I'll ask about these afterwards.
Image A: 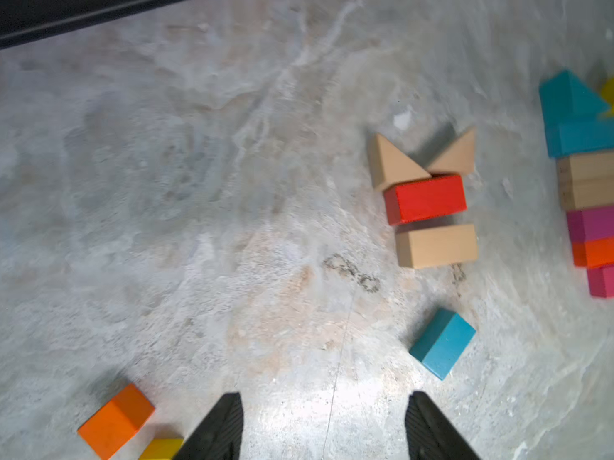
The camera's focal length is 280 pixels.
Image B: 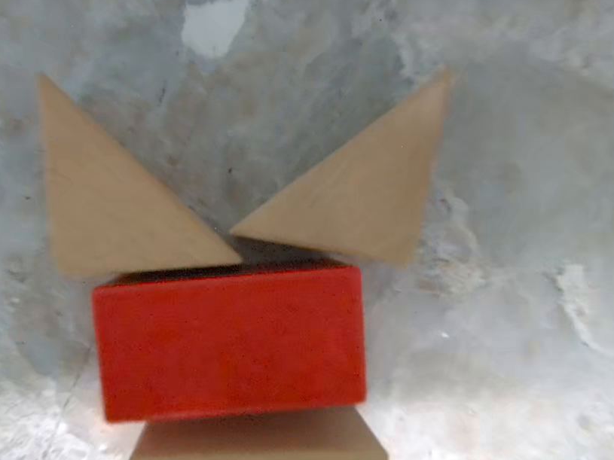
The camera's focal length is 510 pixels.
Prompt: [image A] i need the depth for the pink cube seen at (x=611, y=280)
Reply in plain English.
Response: I'd estimate 26.6 centimetres.

